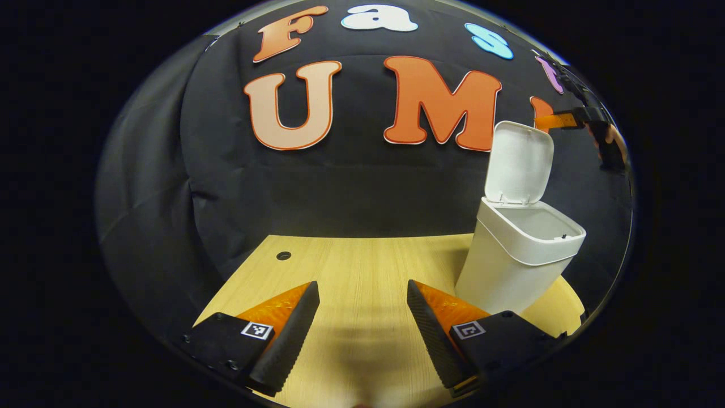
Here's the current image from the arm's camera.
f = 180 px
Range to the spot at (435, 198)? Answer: 55.7 centimeters
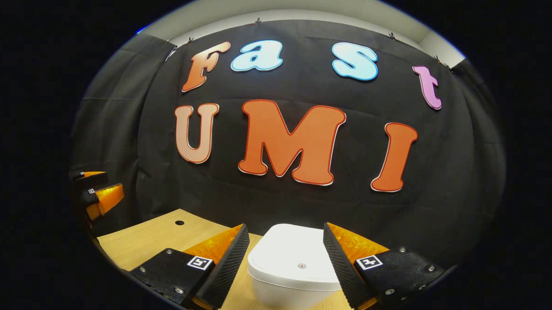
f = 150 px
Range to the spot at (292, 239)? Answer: 28.6 centimeters
